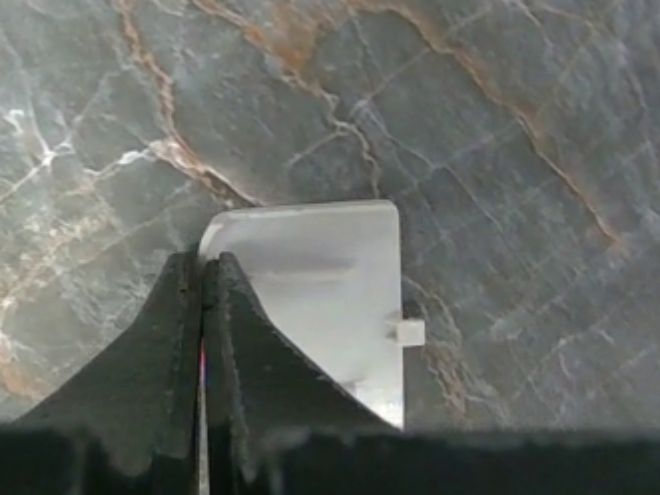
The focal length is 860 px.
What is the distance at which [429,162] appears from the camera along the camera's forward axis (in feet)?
0.495

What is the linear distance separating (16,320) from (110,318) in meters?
0.017

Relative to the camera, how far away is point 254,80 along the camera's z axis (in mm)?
143

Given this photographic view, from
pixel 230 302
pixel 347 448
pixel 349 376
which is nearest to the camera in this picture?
pixel 347 448

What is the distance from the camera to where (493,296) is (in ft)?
0.528

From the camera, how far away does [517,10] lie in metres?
0.143

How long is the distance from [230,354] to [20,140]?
0.223ft

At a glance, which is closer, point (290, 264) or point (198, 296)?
point (198, 296)

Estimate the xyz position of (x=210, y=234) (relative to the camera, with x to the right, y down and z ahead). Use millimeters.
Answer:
(-21, -2, 151)

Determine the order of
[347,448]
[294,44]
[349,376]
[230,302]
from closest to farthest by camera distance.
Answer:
1. [347,448]
2. [230,302]
3. [294,44]
4. [349,376]

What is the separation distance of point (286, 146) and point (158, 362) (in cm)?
6.2

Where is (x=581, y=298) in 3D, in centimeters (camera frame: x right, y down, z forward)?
(4.4, 0.9, 16.3)

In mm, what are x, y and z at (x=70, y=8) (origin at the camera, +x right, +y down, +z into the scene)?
(-43, -39, 136)

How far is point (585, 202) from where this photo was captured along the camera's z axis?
0.512 feet

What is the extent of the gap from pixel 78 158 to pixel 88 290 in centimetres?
2.5

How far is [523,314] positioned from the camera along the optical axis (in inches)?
6.40

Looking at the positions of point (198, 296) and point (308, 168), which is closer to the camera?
point (198, 296)

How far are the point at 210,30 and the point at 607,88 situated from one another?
0.067 metres

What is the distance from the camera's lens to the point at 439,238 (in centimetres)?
15.6

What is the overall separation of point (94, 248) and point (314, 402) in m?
0.077

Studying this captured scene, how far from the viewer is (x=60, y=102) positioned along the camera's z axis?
0.463ft

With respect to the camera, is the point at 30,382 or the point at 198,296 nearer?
the point at 198,296

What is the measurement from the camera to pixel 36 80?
0.139 meters
